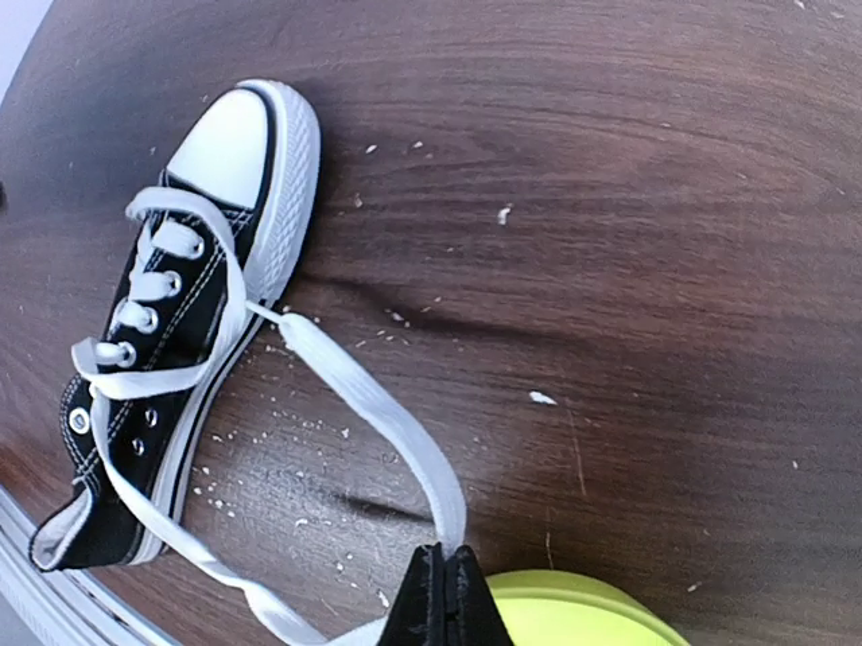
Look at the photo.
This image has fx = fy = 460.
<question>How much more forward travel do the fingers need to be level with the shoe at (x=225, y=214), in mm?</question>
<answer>around 97 millimeters</answer>
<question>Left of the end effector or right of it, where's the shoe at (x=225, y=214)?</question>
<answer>left</answer>
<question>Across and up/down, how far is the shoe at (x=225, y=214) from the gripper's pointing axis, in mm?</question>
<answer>left: 82 millimeters; up: 61 millimeters</answer>
